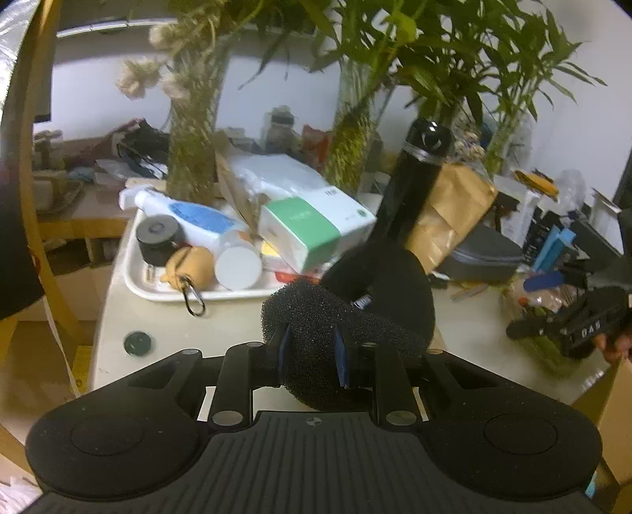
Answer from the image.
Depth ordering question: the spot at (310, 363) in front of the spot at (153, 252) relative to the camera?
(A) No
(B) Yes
(B)
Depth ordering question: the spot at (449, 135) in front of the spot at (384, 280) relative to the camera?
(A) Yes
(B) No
(B)
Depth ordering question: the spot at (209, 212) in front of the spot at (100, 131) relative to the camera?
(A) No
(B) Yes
(B)
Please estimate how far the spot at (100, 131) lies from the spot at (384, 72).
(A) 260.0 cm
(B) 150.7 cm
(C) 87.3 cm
(C)
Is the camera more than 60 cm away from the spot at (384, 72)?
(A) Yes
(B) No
(B)
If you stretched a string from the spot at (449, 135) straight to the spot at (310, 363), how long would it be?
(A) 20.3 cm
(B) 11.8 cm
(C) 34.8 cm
(C)
